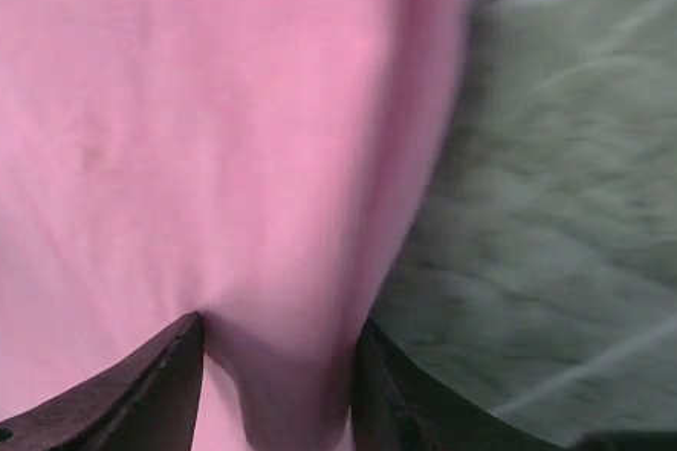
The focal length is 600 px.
the pink t-shirt @ (115, 112) horizontal side vs hand: left
the pink t-shirt @ (115, 112) ahead of fingertips along the gripper's axis (centimeters): 3.4
